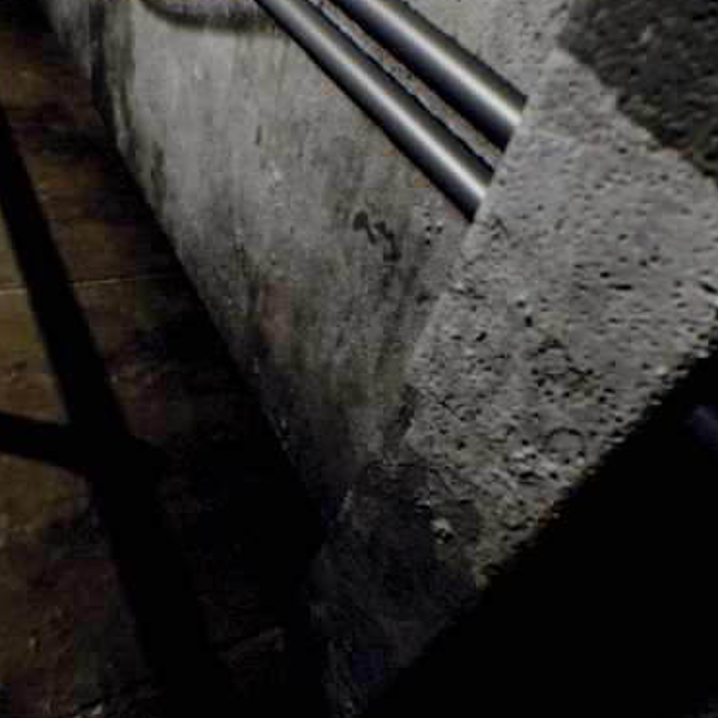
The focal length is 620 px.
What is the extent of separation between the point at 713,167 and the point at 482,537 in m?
0.48

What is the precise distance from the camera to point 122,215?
2297 millimetres

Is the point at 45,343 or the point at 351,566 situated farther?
the point at 45,343

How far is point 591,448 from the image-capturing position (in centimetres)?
59

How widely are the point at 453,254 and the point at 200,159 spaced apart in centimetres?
114

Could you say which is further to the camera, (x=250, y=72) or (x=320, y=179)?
(x=250, y=72)

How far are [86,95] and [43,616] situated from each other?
2.42 m

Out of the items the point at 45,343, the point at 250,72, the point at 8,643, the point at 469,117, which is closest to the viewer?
the point at 469,117

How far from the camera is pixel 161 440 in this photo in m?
1.65

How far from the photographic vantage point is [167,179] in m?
2.16

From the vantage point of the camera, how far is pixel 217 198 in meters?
1.82

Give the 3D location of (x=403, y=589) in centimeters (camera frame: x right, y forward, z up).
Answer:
(7, 93, -35)

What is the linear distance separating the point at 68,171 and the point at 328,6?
1613 millimetres

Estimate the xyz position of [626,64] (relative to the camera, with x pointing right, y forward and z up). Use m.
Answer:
(0.21, 0.49, 0.23)

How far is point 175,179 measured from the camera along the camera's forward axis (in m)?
2.09

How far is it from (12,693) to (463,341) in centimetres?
111

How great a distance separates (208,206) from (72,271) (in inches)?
20.5

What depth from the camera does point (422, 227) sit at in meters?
1.07

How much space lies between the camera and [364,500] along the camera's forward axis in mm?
980

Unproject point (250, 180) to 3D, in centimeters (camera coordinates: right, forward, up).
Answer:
(-28, 161, 46)

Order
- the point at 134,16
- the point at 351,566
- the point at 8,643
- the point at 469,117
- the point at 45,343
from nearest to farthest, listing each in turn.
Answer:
the point at 469,117, the point at 351,566, the point at 8,643, the point at 45,343, the point at 134,16

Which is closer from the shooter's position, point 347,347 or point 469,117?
point 469,117

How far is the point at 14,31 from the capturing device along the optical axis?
3091mm
